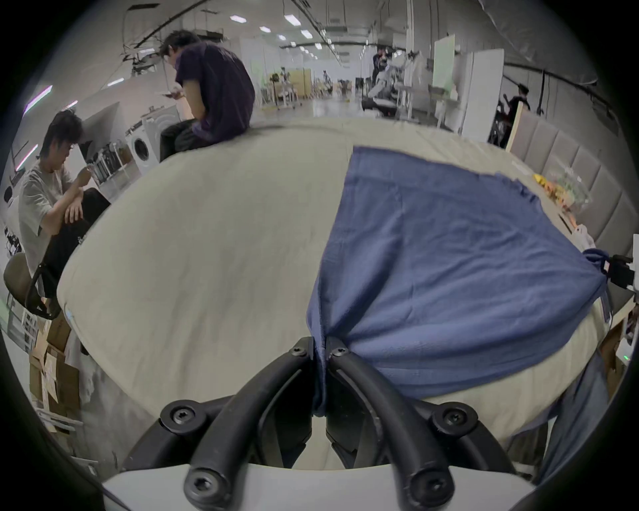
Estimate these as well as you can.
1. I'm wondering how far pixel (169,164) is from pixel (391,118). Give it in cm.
378.3 centimeters
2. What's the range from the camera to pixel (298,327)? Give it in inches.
7.0 inches
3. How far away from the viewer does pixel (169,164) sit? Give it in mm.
609 millimeters
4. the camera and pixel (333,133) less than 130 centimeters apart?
yep
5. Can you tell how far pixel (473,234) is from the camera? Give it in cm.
23.5 centimeters
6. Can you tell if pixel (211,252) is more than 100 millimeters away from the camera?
yep
